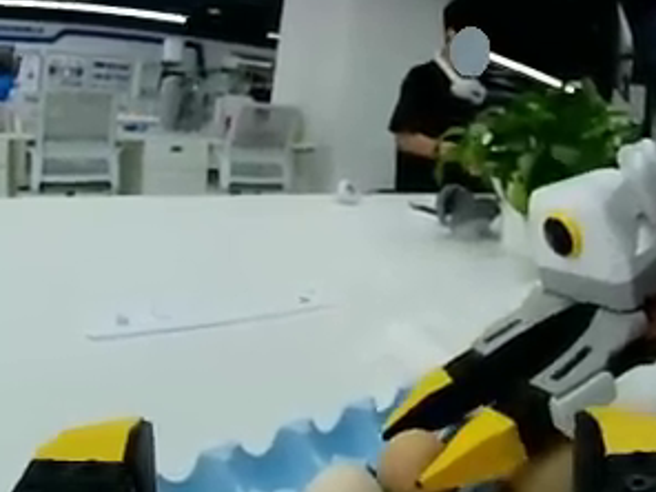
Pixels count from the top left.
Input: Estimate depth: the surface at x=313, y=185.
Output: 132.8 inches
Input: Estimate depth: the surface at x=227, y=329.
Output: 16.8 inches
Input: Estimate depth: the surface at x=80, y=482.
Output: 3.1 inches
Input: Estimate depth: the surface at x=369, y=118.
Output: 130.8 inches
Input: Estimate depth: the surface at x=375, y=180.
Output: 136.6 inches
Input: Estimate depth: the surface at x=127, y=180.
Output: 99.2 inches
